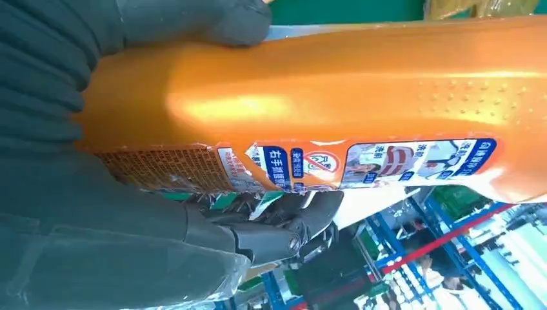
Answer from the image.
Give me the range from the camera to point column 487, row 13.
Roughly 0.461m from the viewpoint.
